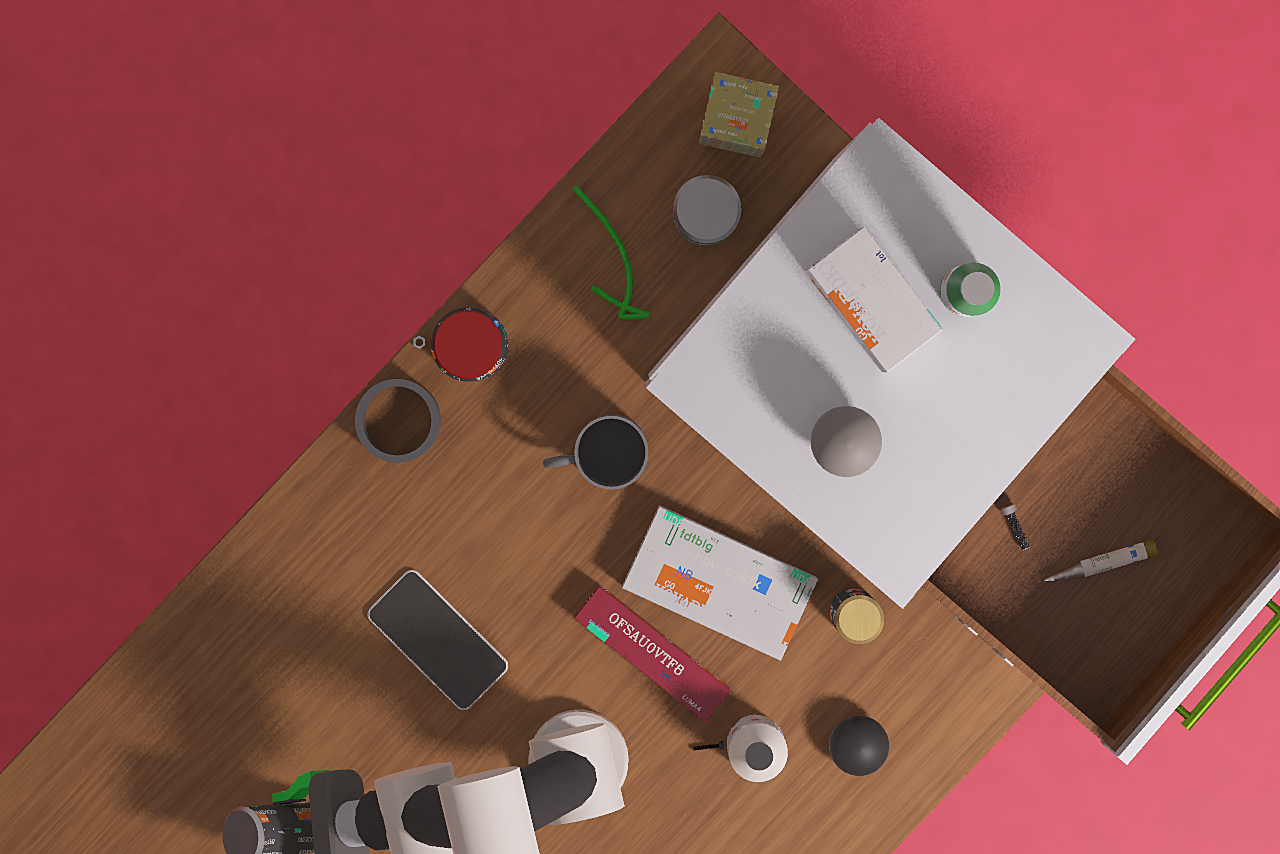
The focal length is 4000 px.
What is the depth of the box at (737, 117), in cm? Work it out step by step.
Physical span ≈ 7.8 cm
Edge pixels: (730, 150), (746, 79)
Span in the image = √((746 - 730)² + (150 - 79)²) = 73 px
Distance from the camera = focal length × physical span / span in the image = 4000 × 7.8 / 73 = 427.4 cm
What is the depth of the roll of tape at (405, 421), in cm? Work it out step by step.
Physical span ≈ 9.6 cm
Edge pixels: (355, 421), (440, 421)
Span in the image = 440 - 355 = 85 px
Distance from the camera = focal length × physical span / span in the image = 4000 × 9.6 / 85 = 451.8 cm
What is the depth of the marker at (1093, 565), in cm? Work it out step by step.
Physical span ≈ 11.4 cm
Edge pixels: (1044, 580), (1156, 546)
Span in the image = √((1156 - 1044)² + (580 - 546)²) = 117 px
Distance from the camera = focal length × physical span / span in the image = 4000 × 11.4 / 117 = 389.7 cm
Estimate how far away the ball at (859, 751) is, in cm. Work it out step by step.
Physical span ≈ 6.5 cm
Edge pixels: (859, 716), (859, 775)
Span in the image = 775 - 716 = 59 px
Distance from the camera = focal length × physical span / span in the image = 4000 × 6.5 / 59 = 440.7 cm
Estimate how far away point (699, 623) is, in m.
4.41
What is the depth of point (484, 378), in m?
4.41
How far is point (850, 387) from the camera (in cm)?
376.4
